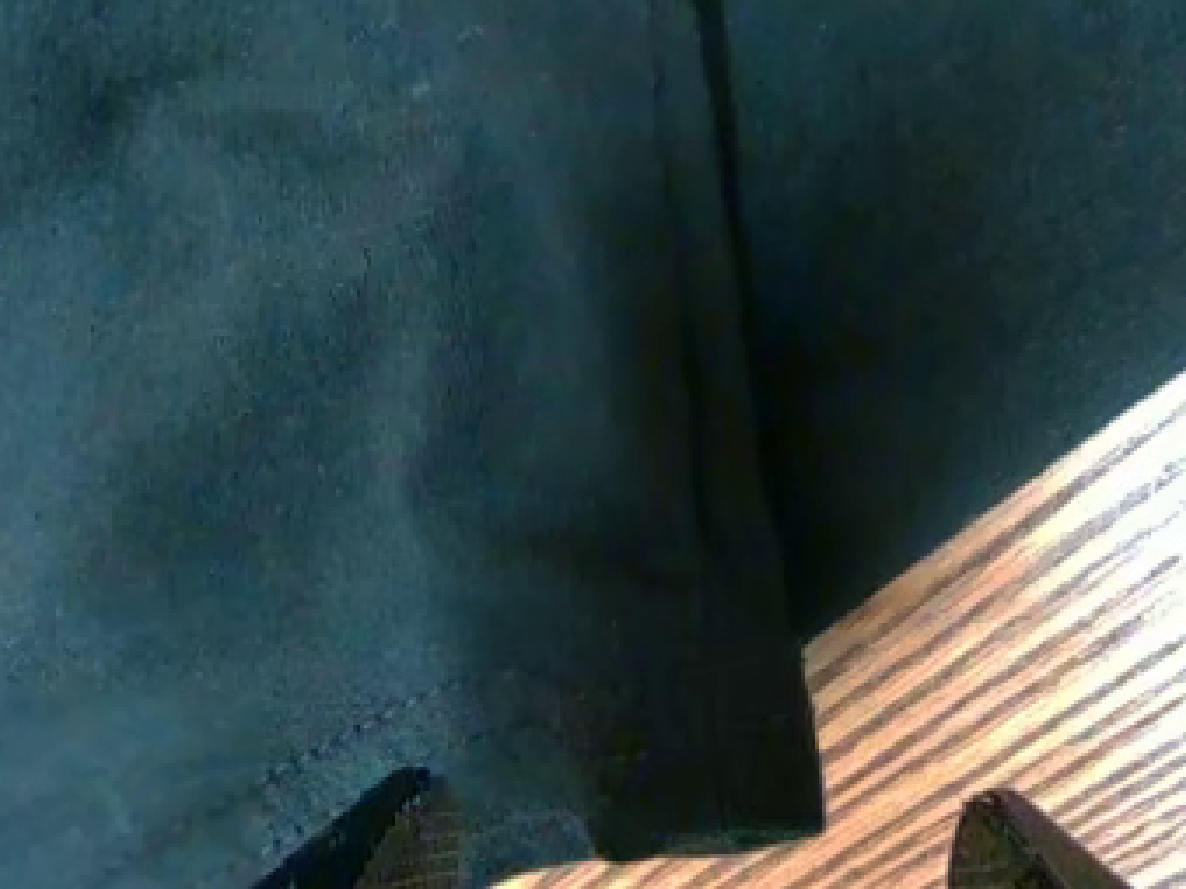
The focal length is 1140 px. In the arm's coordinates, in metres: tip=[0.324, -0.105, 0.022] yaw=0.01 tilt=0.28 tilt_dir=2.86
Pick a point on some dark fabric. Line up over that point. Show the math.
Dark fabric: pixel (379, 239)
Where the gripper would land: (757, 703)
Offset right in the image ≈ -0.036 m
Offset up in the image ≈ 0.044 m
Image right, in the arm's axes = (cos(yaw), sin(yaw)) = (cos(0.01), sin(0.01)) = (1.000, 0.010)
Image up, in the arm's axes = (-sin(yaw), cos(yaw)) = (-0.010, 1.000)
Move = offset right · image right + offset up · image up = -0.036 · (1.000, 0.010) + 0.044 · (-0.010, 1.000) = (-0.036, 0.044) m
New position = tip + move = (0.324, -0.105) + (-0.036, 0.044) = (0.288, -0.061) m
Length of the move = √((-0.036)² + 0.044²) = 0.057 m
Already lined up (within 0.02 m)? 0.057 ≥ 0.02, so no
